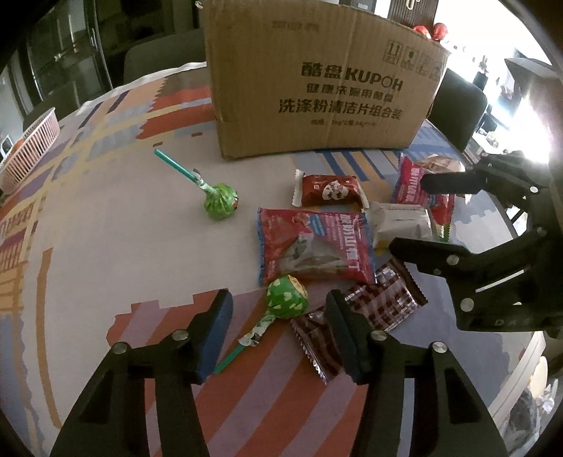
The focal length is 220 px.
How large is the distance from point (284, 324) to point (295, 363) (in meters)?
0.026

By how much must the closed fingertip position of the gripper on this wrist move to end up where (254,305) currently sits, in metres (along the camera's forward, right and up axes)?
(0.001, -0.015, -0.007)

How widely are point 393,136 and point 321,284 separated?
190 mm

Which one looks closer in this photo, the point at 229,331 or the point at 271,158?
the point at 229,331

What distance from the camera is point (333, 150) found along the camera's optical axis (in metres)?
0.212

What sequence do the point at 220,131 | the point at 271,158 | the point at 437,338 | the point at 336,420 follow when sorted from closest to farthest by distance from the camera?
the point at 336,420, the point at 437,338, the point at 220,131, the point at 271,158

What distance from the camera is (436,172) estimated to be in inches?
7.30

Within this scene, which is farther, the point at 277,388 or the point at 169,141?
the point at 169,141

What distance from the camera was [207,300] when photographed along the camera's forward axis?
131 millimetres

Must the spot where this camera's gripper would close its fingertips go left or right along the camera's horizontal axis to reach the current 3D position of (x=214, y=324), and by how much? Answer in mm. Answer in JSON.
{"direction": "left", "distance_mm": 27}

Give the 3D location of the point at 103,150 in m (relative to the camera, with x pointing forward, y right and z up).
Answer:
(0.209, -0.246, 0.124)

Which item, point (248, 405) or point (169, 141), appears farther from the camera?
point (169, 141)

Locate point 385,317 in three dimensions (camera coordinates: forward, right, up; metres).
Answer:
(0.123, 0.069, -0.051)

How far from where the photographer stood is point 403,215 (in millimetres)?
138

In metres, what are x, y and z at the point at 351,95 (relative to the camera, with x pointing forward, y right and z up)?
(0.149, 0.063, 0.125)

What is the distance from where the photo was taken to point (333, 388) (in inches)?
4.21

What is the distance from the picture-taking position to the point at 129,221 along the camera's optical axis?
6.16 inches

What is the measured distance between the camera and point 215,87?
0.123m

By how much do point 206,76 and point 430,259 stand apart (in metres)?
0.485

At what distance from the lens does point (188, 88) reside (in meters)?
0.301

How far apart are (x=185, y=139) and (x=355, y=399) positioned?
0.288 m

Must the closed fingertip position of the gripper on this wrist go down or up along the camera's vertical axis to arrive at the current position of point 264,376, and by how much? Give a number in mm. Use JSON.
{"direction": "down", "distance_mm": 47}

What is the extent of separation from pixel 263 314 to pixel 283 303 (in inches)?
0.93

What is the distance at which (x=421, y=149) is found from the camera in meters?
0.239

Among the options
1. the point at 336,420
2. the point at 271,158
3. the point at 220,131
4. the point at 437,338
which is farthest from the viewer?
the point at 271,158

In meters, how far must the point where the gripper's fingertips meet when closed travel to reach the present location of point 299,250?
0.031

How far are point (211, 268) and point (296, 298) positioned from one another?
0.064 m
